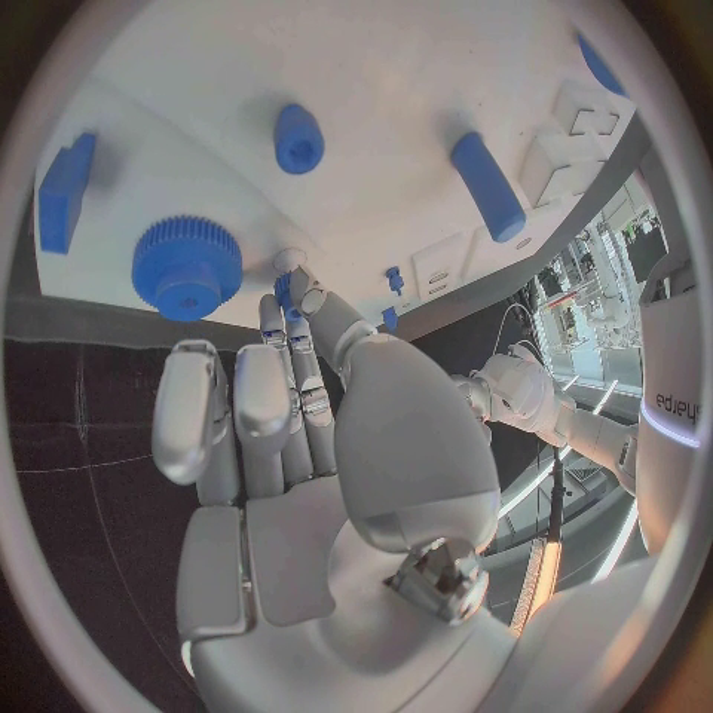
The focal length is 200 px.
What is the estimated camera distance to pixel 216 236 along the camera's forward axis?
76mm

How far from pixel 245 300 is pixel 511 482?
1758 mm

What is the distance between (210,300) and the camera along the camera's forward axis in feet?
0.300

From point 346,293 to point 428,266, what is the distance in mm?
85

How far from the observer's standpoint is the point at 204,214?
0.068 meters

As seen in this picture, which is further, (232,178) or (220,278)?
(220,278)

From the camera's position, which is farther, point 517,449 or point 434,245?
point 517,449

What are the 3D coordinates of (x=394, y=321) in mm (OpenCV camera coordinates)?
(65, -40, 285)

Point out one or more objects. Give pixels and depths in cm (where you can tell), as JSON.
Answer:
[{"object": "blue block", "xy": [63, 192]}, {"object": "short ringed peg", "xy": [297, 137], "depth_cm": 3.8}, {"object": "longer cylinder", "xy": [487, 184], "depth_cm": 5.7}, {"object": "blue toothed gear", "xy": [189, 266], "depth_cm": 7.3}]

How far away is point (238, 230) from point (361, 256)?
0.287 ft

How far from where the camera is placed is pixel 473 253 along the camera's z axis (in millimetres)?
184

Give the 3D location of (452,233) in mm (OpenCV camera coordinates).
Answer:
(87, -83, 145)

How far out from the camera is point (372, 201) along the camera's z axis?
0.288ft

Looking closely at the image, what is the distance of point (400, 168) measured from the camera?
0.071 m

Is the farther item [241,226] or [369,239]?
[369,239]

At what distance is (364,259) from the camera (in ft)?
0.489

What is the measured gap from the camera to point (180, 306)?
8.4cm

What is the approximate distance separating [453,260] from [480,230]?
44 millimetres
